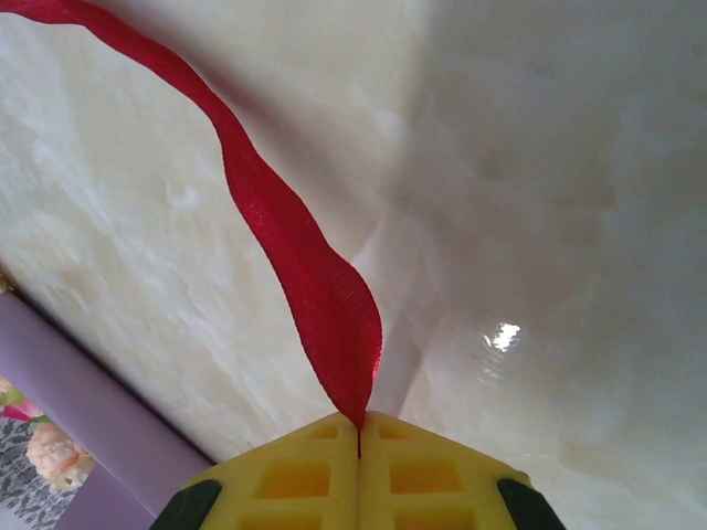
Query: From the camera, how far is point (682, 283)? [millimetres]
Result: ~68 mm
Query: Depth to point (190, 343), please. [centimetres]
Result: ~19 cm
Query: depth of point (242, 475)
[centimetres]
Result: ~7 cm
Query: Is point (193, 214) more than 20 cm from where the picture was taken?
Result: No
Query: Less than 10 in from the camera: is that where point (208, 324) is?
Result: Yes
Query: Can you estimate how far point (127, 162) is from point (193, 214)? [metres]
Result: ~0.03 m
